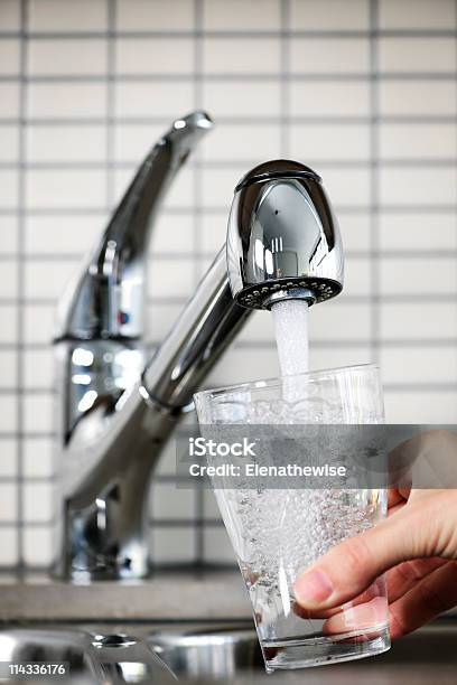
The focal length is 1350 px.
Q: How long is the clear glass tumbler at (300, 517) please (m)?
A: 0.114 meters
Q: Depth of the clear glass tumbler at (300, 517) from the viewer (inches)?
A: 20.6 inches
